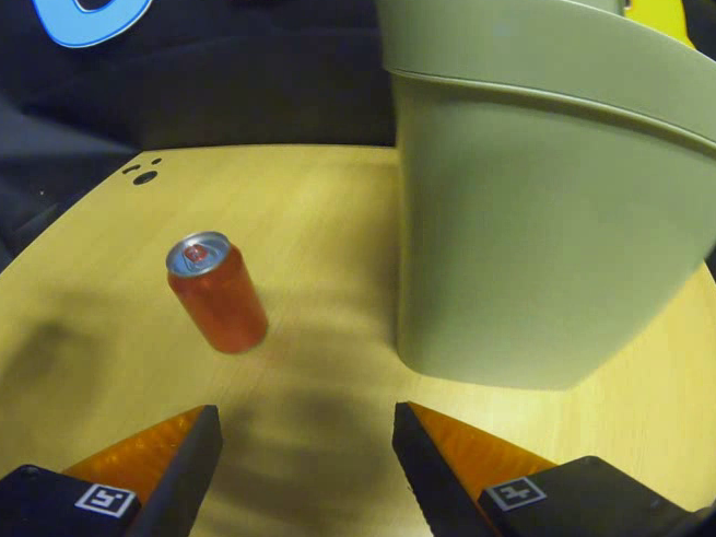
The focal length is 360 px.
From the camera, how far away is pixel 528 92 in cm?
10.0

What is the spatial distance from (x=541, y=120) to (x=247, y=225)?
1.321ft

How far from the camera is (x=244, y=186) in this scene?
528 millimetres

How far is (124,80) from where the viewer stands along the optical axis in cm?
45.5

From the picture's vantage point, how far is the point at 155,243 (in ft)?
1.44

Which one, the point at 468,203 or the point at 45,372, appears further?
the point at 45,372

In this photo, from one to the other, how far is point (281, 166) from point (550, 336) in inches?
19.79

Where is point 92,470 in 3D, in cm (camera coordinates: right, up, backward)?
(-8.0, -7.5, -6.9)

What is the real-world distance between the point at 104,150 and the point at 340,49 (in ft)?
2.12

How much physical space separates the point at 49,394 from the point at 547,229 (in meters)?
0.47

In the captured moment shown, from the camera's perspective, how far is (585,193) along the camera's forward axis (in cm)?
12.4

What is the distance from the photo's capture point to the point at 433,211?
0.16 m

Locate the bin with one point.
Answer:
(541, 222)

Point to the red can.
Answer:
(216, 293)

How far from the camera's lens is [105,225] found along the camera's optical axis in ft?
1.62

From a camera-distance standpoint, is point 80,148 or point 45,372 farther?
point 80,148

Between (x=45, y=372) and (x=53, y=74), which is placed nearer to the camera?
(x=45, y=372)

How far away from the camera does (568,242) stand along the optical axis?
14.5 cm

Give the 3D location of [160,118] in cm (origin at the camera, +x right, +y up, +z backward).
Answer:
(-38.4, 34.6, -56.6)
